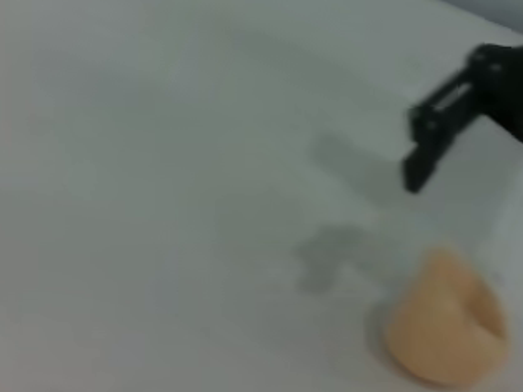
the pastry width (real) ... 5.0cm
depth at the pastry ... 41.9cm
